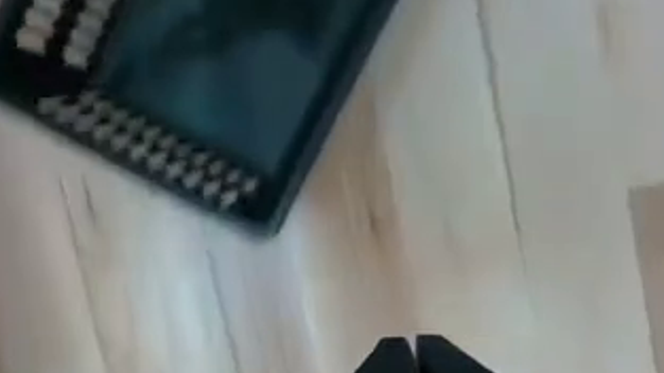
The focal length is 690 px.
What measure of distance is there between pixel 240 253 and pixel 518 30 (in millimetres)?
138

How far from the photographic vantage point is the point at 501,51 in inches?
10.42

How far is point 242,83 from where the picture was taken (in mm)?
274

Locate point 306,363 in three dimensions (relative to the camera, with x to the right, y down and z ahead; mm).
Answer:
(-10, 72, 275)

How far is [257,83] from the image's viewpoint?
0.897 ft

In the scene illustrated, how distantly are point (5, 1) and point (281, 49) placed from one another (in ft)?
0.32

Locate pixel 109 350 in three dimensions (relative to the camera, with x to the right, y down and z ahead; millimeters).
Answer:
(-93, 69, 282)

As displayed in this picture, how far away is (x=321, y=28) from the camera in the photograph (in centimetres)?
27.0

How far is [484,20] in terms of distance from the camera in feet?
0.87

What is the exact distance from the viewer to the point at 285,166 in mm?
273

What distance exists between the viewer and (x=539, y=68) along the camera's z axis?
26.4 centimetres

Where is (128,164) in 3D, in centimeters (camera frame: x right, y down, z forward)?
(-7.5, -0.8, 25.6)

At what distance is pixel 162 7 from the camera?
10.86 inches

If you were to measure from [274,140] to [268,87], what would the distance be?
0.068 ft

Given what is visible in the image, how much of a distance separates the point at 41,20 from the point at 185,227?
9.1cm

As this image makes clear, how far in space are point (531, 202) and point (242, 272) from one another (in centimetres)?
11.7

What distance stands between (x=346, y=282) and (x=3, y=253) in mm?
143

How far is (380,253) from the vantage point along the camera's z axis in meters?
0.27
